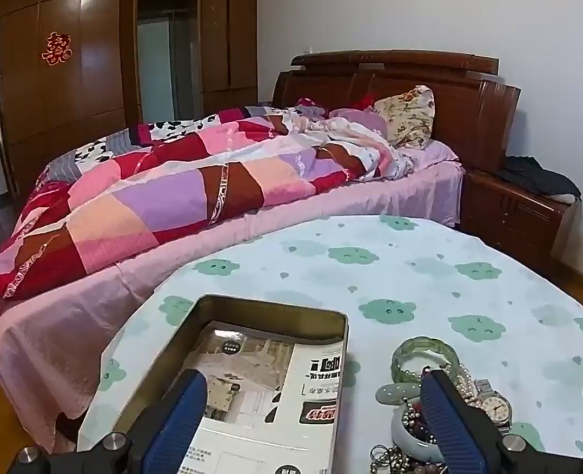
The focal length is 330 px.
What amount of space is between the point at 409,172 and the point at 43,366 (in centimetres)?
148.3

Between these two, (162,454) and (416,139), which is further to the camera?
(416,139)

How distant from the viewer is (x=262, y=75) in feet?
10.969

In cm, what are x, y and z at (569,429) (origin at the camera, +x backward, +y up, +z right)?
(-18.2, -16.4, 25.3)

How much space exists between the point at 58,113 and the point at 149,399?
3214 mm

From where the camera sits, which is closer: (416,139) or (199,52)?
(416,139)

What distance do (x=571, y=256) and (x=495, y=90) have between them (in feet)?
3.151

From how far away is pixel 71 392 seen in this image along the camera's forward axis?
2.232 ft

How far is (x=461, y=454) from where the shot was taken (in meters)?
0.065

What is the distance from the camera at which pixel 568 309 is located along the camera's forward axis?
0.323 meters

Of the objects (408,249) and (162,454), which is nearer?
(162,454)

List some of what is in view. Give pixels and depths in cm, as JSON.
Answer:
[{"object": "open pink tin box", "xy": [244, 415], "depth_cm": 24.3}]

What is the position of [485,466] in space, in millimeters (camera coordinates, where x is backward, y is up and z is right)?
(-53, -51, 45)

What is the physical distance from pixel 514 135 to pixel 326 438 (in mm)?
1856

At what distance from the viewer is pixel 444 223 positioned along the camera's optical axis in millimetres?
1465

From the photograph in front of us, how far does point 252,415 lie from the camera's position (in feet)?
0.800

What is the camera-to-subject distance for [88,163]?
1.365 m

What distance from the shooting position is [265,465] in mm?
201
